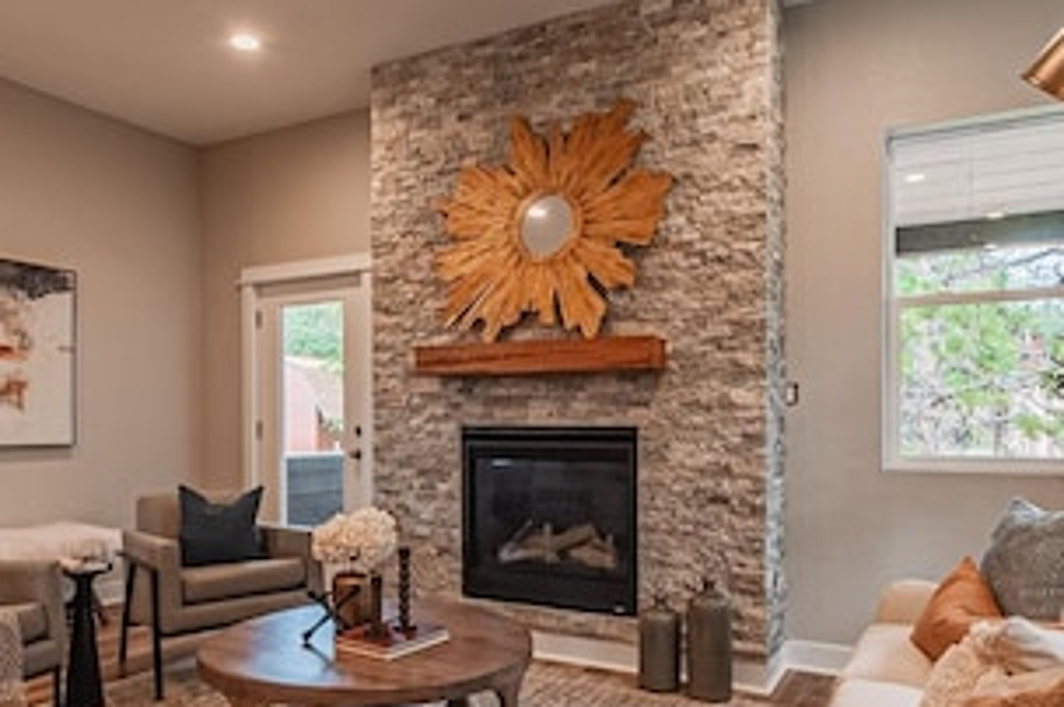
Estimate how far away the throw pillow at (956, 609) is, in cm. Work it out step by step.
Endpoints: (910, 639), (990, 585)
Physical span ≈ 27.5 cm
Span in pixels = sqrt((990 - 910)^2 + (639 - 585)^2) = 97 px
Focal length ≈ 840 px
Depth = focal length * physical span / span in pixels = 840 * 27.5 / 97 = 238.1 cm
